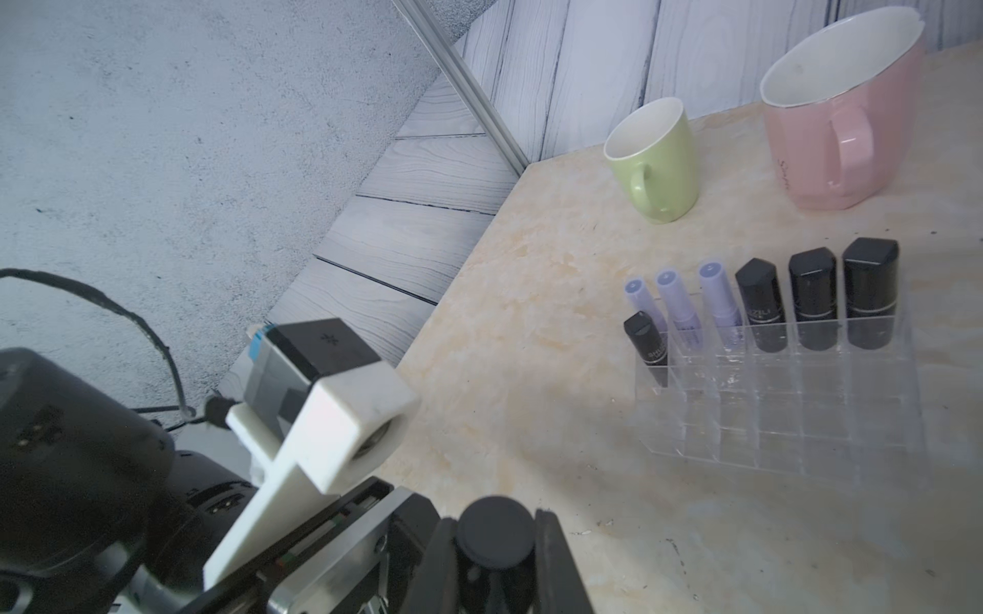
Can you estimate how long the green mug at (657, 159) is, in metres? 0.121 m
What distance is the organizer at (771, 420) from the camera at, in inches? 9.6 in
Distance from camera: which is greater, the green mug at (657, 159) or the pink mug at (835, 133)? the green mug
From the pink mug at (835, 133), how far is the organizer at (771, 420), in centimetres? 18.4 cm
